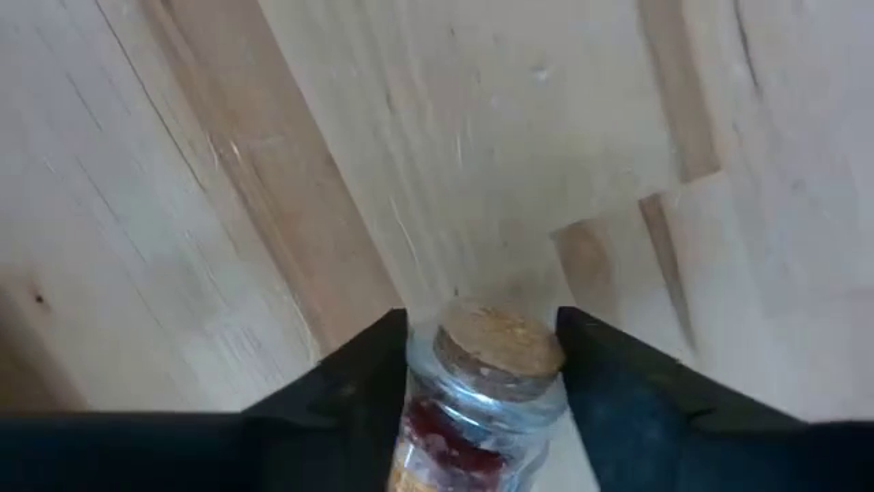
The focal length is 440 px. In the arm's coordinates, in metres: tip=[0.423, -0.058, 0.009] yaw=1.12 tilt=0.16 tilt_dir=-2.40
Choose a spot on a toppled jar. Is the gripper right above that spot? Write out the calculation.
Toppled jar: pixel (486, 403)
Going straight down, the gripper lands at: (481, 326)
Gap right in the picture ≈ 0.003 m
Gap up in the picture ≈ -0.006 m
Picture right, in the arm's axes = (cos(yaw), sin(yaw)) = (cos(1.12), sin(1.12)) = (0.436, 0.900)
Picture up, in the arm's axes = (-sin(yaw), cos(yaw)) = (-0.900, 0.436)
Move = gap right × picture right + gap up × picture up = 0.003 × (0.436, 0.900) + (-0.006) × (-0.900, 0.436) = (0.007, 0.000) m
Target = tip + move = (0.423, -0.058) + (0.007, 0.000) = (0.430, -0.058) m
Length of the move = √(0.007² + 0.000²) = 0.007 m
Lined up (within 0.02 m)? 0.007 < 0.02, so yes
